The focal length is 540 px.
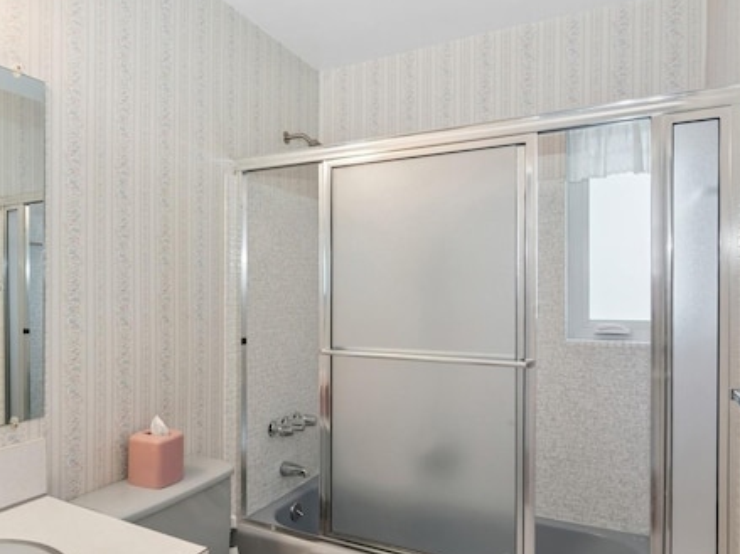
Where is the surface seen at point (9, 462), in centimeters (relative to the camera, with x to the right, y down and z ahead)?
(-92, 47, 128)

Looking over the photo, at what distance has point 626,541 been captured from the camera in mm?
2316

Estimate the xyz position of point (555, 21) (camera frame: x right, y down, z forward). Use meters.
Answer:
(0.79, -1.11, 2.44)

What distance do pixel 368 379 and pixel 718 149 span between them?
124 centimetres

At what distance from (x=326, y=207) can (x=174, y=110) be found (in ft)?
2.12

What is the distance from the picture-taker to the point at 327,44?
8.50 ft

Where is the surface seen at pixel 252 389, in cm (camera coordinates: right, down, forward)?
(-51, 48, 224)

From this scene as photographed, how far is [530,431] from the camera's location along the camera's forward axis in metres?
1.69

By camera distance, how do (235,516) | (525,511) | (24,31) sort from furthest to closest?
1. (235,516)
2. (525,511)
3. (24,31)

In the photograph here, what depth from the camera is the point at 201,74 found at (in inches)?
79.6

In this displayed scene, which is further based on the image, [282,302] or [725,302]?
[282,302]

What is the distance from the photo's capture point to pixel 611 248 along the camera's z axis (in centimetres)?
254

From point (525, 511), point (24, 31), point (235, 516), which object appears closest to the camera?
point (24, 31)

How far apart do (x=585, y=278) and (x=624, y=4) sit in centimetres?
115

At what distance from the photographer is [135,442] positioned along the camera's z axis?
1598 mm

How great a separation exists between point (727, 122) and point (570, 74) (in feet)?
3.41

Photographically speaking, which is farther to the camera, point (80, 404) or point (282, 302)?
point (282, 302)

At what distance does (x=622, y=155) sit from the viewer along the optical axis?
7.68 feet

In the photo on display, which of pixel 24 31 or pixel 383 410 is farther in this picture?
pixel 383 410

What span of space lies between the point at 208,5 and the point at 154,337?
130 cm

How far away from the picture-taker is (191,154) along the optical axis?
1962 mm

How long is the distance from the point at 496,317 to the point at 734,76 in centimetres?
98

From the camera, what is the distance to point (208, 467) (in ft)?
5.83
